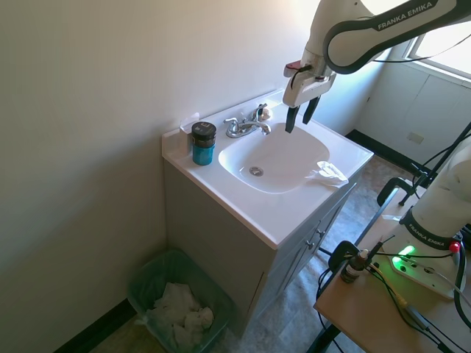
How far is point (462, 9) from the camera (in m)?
0.47
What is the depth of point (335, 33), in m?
0.57
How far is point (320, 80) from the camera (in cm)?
73.7
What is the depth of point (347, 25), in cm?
55.6
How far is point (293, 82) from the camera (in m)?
0.69
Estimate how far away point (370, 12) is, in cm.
61.8
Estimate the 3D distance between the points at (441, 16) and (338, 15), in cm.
20.8
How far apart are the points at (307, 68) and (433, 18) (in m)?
0.27
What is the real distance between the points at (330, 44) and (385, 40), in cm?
9.9
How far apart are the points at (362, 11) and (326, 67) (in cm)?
13.1
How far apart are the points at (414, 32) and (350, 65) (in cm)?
11.3
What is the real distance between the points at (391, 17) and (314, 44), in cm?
19.6
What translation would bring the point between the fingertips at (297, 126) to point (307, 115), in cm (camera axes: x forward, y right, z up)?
0.8, 3.0, 3.6
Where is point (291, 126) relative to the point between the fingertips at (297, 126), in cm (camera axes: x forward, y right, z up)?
-4.9, -2.7, -0.8
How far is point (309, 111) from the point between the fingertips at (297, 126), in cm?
5.7
